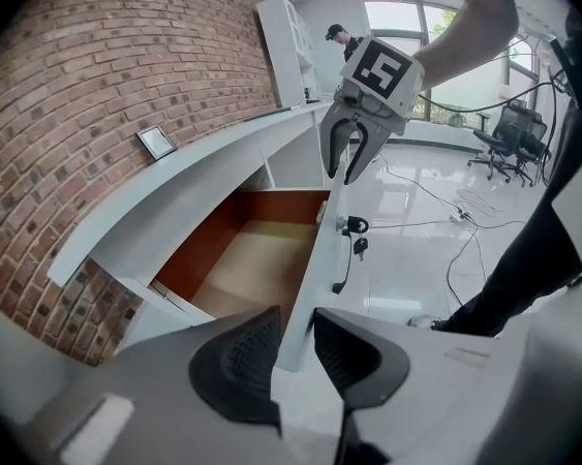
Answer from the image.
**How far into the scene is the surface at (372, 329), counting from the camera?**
0.062 metres.

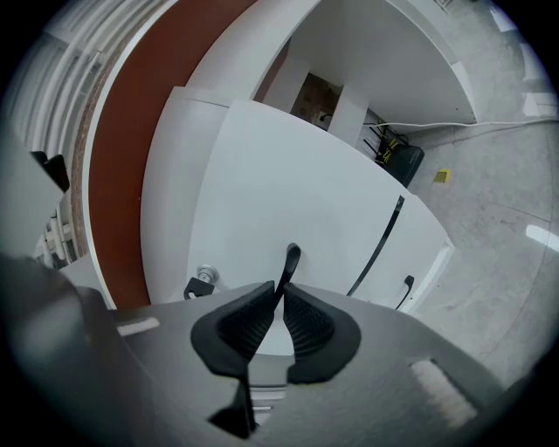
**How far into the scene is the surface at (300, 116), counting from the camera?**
0.531 metres.

